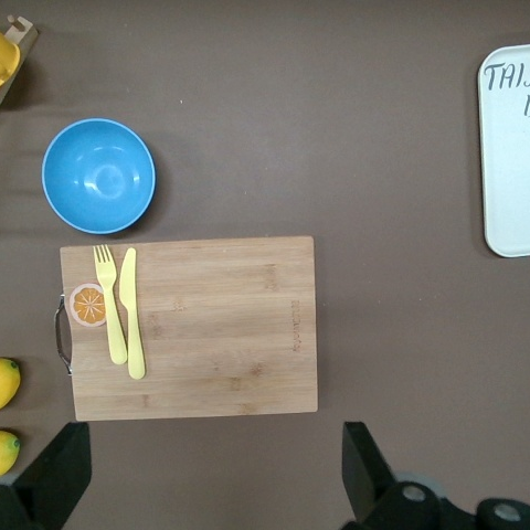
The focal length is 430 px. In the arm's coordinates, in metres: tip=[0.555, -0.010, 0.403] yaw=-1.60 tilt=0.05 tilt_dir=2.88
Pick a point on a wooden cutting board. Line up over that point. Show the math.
Wooden cutting board: pixel (226, 309)
Spot straight below the gripper: (240, 275)
Offset right in the image ≈ -0.018 m
Offset up in the image ≈ -0.045 m
Image right, in the arm's axes = (cos(yaw), sin(yaw)) = (cos(-1.60), sin(-1.60)) = (-0.029, -1.000)
Image up, in the arm's axes = (-sin(yaw), cos(yaw)) = (1.000, -0.029)
Move = offset right × image right + offset up × image up = -0.018 × (-0.029, -1.000) + (-0.045) × (1.000, -0.029) = (-0.044, 0.019) m
Goal = tip + move = (0.555, -0.010) + (-0.044, 0.019) = (0.511, 0.009) m
Distance to move = √((-0.044)² + 0.019²) = 0.048 m
Lined up before the move (within 0.02 m)? 0.048 ≥ 0.02, so no
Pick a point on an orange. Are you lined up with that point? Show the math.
Orange: pixel (87, 306)
Spot straight below the gripper: (240, 275)
Offset right in the image ≈ -0.199 m
Offset up in the image ≈ -0.037 m
Image right, in the arm's axes = (cos(yaw), sin(yaw)) = (cos(-1.60), sin(-1.60)) = (-0.029, -1.000)
Image up, in the arm's axes = (-sin(yaw), cos(yaw)) = (1.000, -0.029)
Move = offset right × image right + offset up × image up = -0.199 × (-0.029, -1.000) + (-0.037) × (1.000, -0.029) = (-0.031, 0.200) m
Goal = tip + move = (0.555, -0.010) + (-0.031, 0.200) = (0.524, 0.190) m
Distance to move = √((-0.031)² + 0.200²) = 0.202 m
Lined up (within 0.02 m)? 0.202 ≥ 0.02, so no
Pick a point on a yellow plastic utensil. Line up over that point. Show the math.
Yellow plastic utensil: pixel (102, 253)
Spot straight below the gripper: (240, 275)
Offset right in the image ≈ -0.177 m
Offset up in the image ≈ 0.032 m
Image right, in the arm's axes = (cos(yaw), sin(yaw)) = (cos(-1.60), sin(-1.60)) = (-0.029, -1.000)
Image up, in the arm's axes = (-sin(yaw), cos(yaw)) = (1.000, -0.029)
Move = offset right × image right + offset up × image up = -0.177 × (-0.029, -1.000) + 0.032 × (1.000, -0.029) = (0.037, 0.176) m
Goal = tip + move = (0.555, -0.010) + (0.037, 0.176) = (0.592, 0.166) m
Distance to move = √(0.037² + 0.176²) = 0.180 m
Lined up before the move (within 0.02 m)? 0.180 ≥ 0.02, so no
